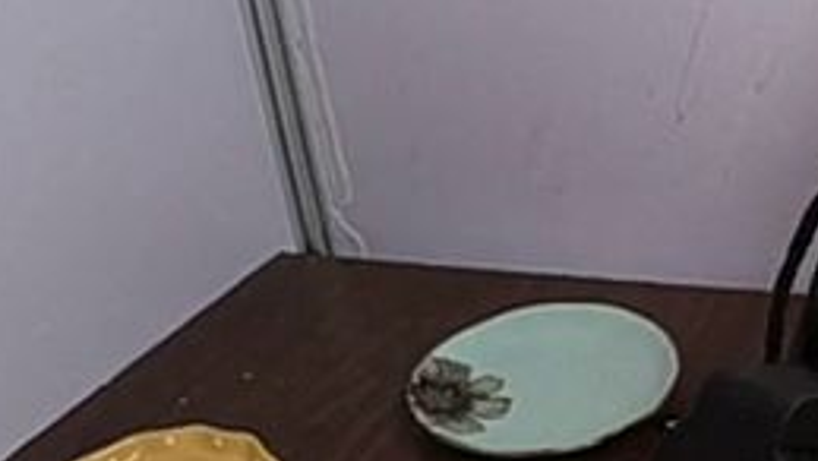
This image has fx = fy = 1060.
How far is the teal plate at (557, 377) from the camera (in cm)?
77.7
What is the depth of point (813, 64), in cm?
81.9
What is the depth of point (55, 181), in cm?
84.7
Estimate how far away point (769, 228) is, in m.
0.897
